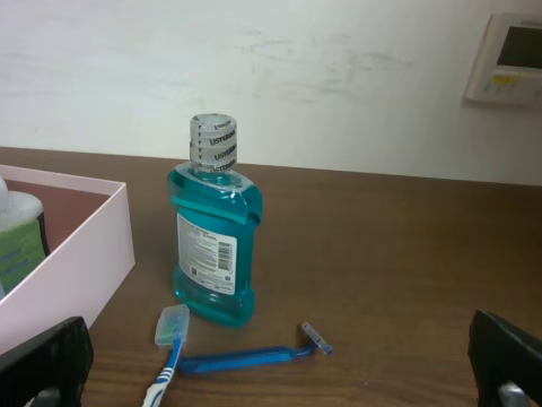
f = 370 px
Input: My fingers vs the blue razor at (193, 365): how far apart, left to right in millimetres?
Output: Left 55 mm.
Input: Camera view: the mouthwash at (216, 198) left or right of the gripper?
Output: Left.
Input: For alignment with the toothbrush at (173, 323), is a rightward move of the end effector required?
Output: No.
Input: In gripper-forward terms, how far away is the blue razor at (193, 365) from the tips in millimetres?
Output: ~123 mm.
Input: Along the line the hand is pointing, how far ahead of the fingertips does the toothbrush at (173, 323) lie in millimetres?
Output: ~160 mm.
